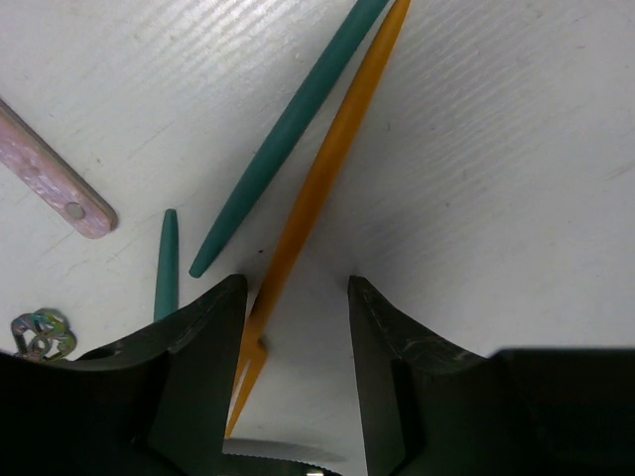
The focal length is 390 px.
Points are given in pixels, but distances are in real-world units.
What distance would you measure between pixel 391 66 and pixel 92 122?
0.310 feet

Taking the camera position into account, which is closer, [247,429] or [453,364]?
[453,364]

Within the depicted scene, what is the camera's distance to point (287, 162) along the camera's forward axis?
12.8 centimetres

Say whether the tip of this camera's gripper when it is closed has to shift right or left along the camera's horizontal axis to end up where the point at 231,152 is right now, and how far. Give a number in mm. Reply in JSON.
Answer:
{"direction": "left", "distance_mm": 20}

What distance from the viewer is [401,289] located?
151mm

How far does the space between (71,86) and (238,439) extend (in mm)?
171

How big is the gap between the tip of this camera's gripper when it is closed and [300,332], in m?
0.025

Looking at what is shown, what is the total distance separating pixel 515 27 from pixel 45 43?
0.135 metres

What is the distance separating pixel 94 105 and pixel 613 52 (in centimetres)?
15.5

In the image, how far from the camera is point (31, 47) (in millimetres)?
113

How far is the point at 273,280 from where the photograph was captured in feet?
0.487

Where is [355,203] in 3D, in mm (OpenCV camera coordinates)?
(16, -13, 134)

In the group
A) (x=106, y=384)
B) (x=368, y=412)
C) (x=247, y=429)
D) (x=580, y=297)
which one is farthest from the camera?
(x=247, y=429)

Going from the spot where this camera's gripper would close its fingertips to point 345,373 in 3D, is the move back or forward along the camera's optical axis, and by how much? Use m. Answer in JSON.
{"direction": "forward", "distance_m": 0.024}

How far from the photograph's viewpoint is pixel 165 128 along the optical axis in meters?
0.123

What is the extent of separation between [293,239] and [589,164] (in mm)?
102

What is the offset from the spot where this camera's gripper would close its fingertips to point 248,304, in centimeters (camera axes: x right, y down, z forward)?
(-1.9, 0.9, 0.7)

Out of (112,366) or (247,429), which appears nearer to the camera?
(112,366)

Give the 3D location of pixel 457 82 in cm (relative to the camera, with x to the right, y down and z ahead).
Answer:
(4.4, -4.8, 11.6)

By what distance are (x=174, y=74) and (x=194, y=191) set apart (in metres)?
0.037

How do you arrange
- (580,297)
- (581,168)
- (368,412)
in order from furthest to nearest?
(580,297) → (581,168) → (368,412)

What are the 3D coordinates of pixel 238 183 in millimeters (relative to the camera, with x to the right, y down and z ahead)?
(-24, -19, 130)

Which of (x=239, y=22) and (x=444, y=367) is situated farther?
(x=239, y=22)

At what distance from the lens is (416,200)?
0.438 feet

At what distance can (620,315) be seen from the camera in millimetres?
155

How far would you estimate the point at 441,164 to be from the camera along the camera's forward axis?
0.127 m

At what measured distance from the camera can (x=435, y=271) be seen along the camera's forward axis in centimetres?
14.7
